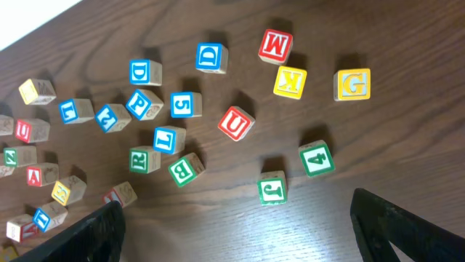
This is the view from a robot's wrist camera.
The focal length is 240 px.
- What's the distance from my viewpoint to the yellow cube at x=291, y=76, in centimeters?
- 25.0 cm
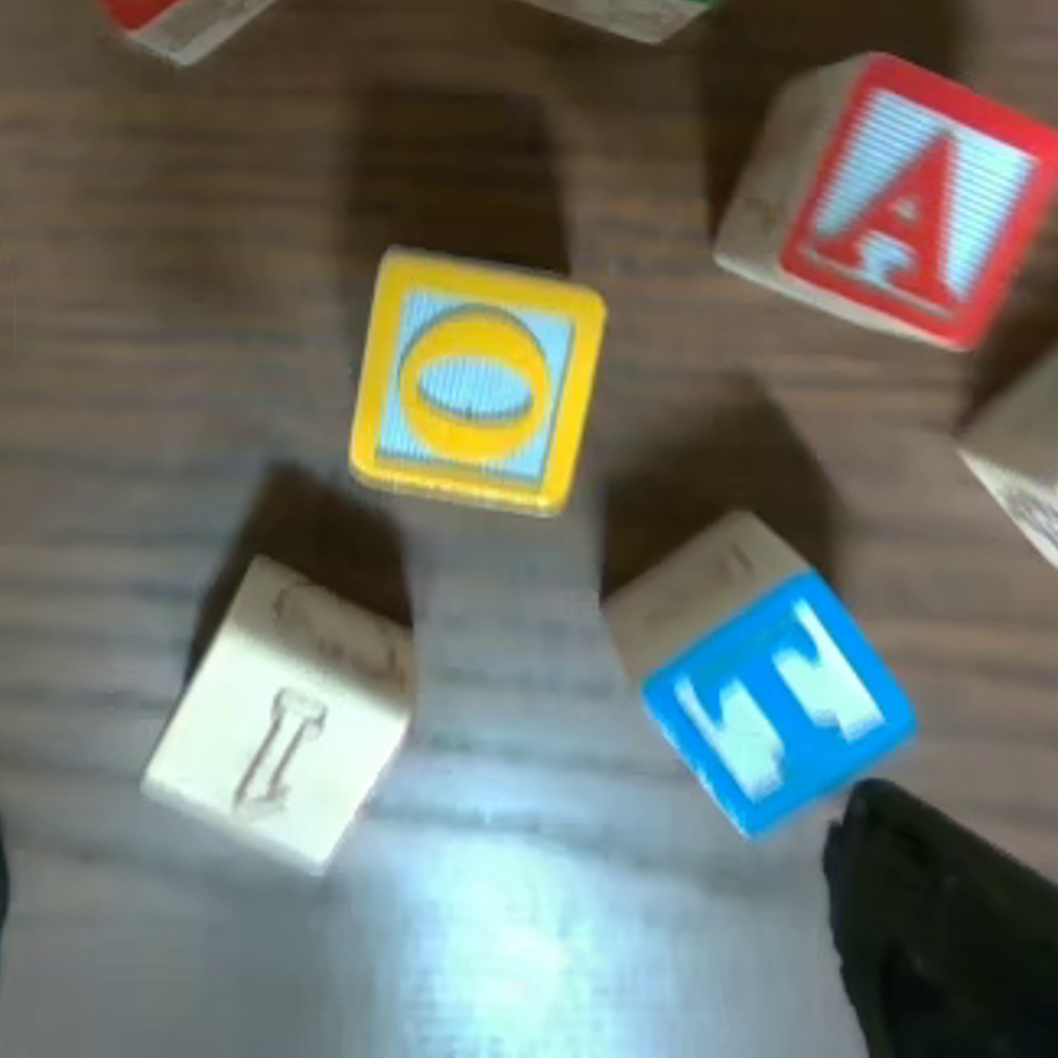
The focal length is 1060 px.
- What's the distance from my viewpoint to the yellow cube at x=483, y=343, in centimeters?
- 13.6 cm
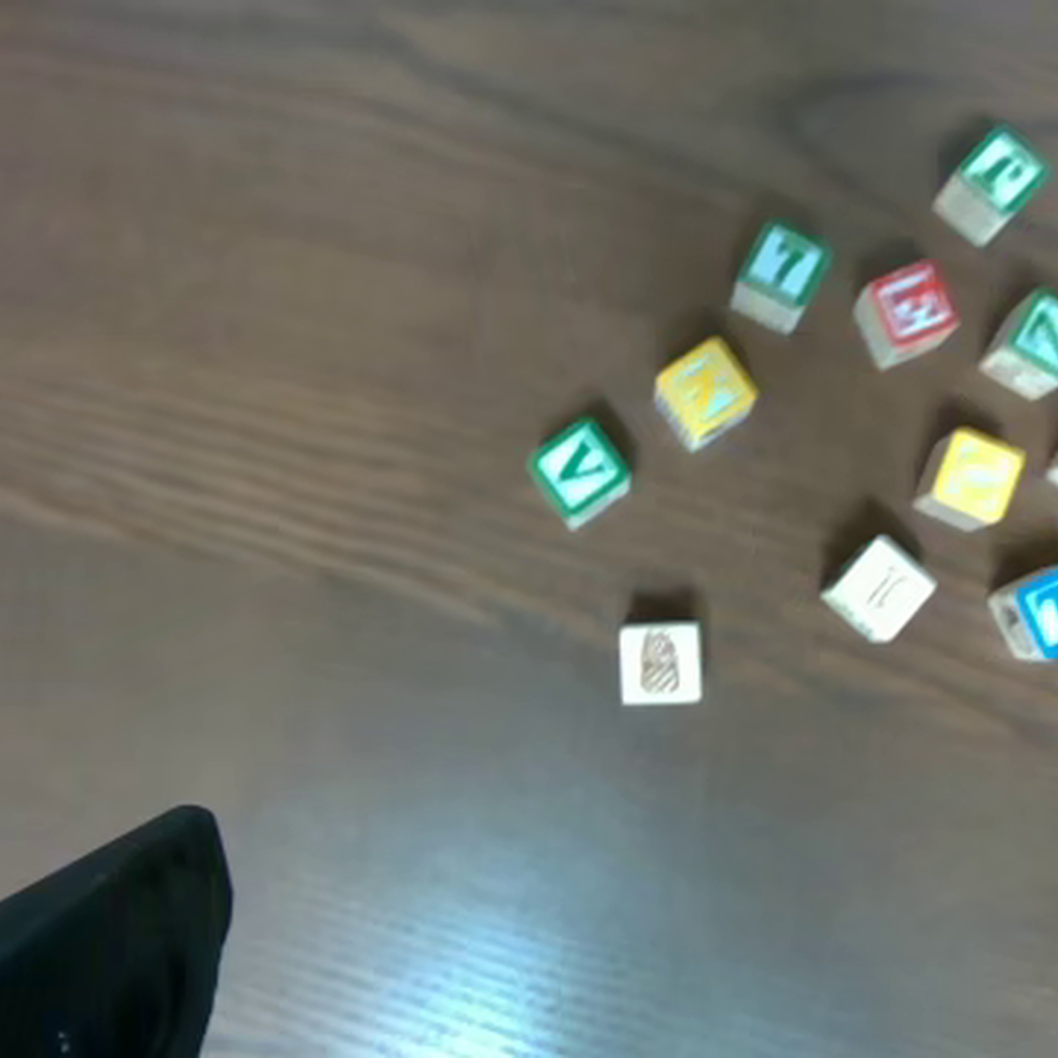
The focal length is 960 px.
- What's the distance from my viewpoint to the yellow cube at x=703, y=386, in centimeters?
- 38.3 cm
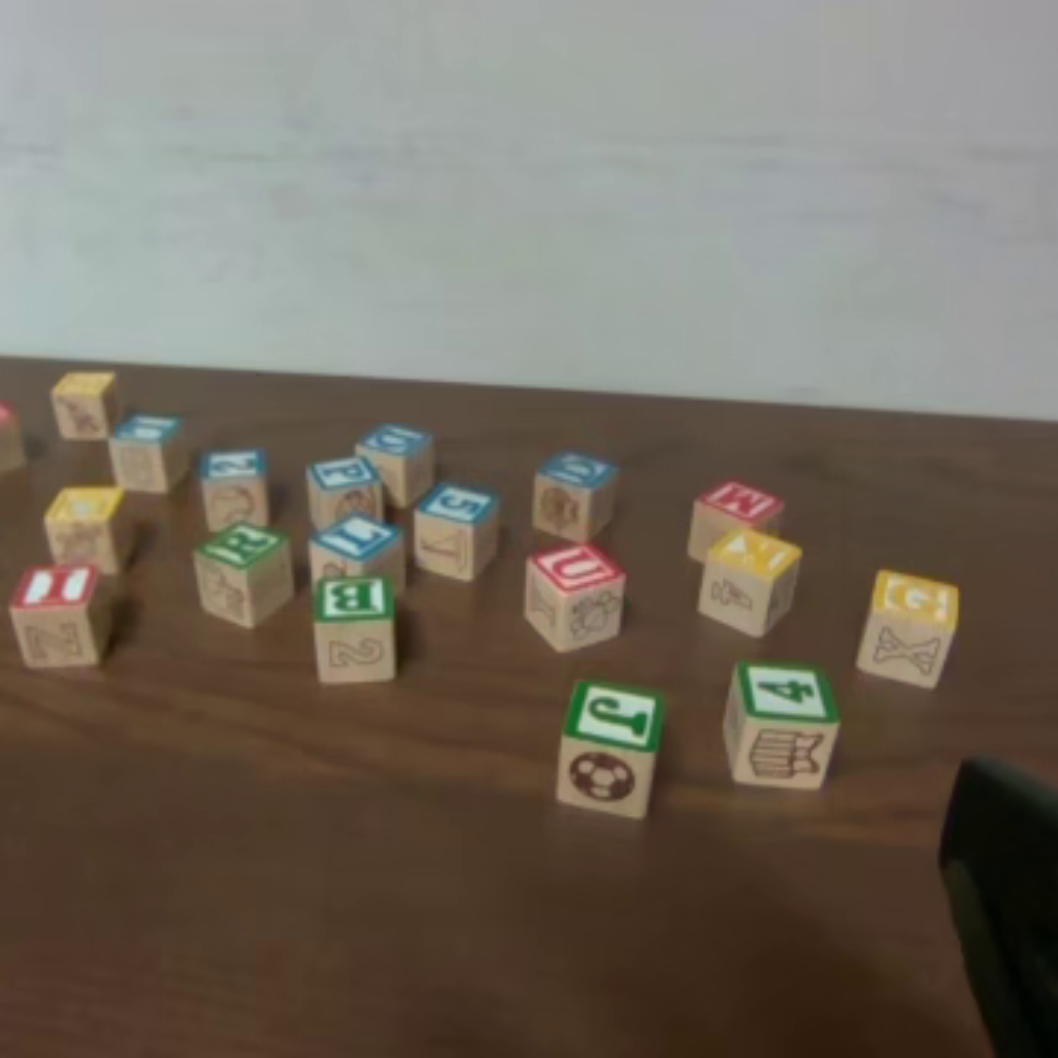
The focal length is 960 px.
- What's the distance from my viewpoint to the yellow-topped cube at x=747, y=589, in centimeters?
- 39.1 cm
